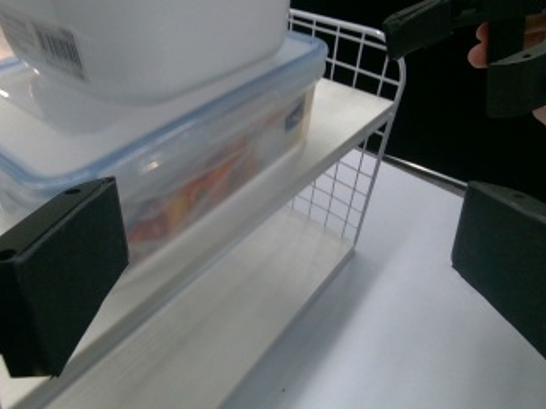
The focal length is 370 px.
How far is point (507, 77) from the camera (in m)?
0.138
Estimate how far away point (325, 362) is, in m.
0.355
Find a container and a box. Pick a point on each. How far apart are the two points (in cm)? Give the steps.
Container: at (135, 50), depth: about 13.5 cm
Box: at (29, 138), depth: about 14.5 cm
Offset in the image plane: about 5.5 cm
Depth offset = 14.5 - 13.5 = 1.0 cm
Total distance = sqrt(offset in the image plane^2 + depth offset^2) = sqrt(5.5^2 + 1.0^2) = 5.6 cm
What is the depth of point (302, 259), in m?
0.427
